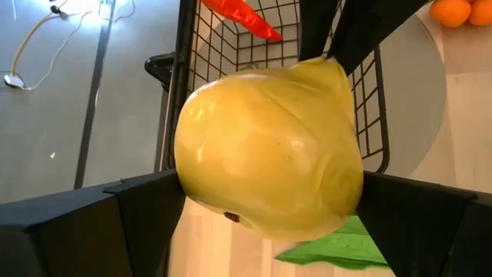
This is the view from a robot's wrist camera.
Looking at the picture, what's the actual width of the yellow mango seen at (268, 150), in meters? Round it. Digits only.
0.07
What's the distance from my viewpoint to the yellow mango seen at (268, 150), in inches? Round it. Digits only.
3
